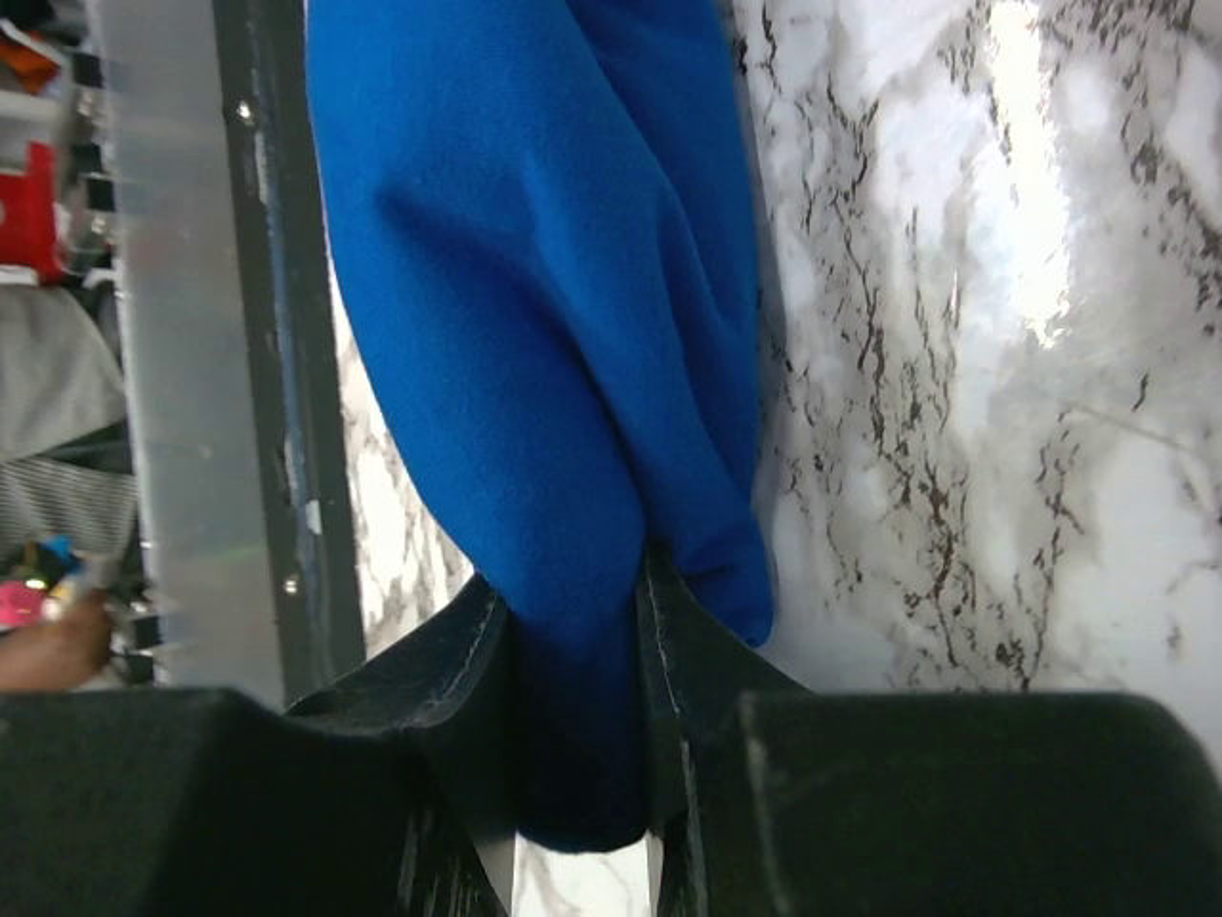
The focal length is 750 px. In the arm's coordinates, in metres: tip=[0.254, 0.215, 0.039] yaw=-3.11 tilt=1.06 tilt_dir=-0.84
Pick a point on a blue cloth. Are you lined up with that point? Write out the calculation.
Blue cloth: pixel (537, 190)
Going straight down, the gripper lands at: (690, 537)
Gap right in the image ~ 0.022 m, after correcting for the viewing angle (in raw pixels, the point is left of the landing spot)
Gap up in the image ~ 0.064 m
Image right, in the arm's axes = (cos(yaw), sin(yaw)) = (cos(-3.11), sin(-3.11)) = (-1.000, -0.032)
Image up, in the arm's axes = (-sin(yaw), cos(yaw)) = (0.032, -1.000)
Move = gap right * image right + gap up * image up = 0.022 * (-1.000, -0.032) + 0.064 * (0.032, -1.000) = (-0.020, -0.065) m
Goal = tip + move = (0.254, 0.215) + (-0.020, -0.065) = (0.234, 0.150) m
Length of the move = sqrt((-0.020)**2 + (-0.065)**2) = 0.068 m
Lined up (within 0.02 m)? 0.068 >= 0.02, so no
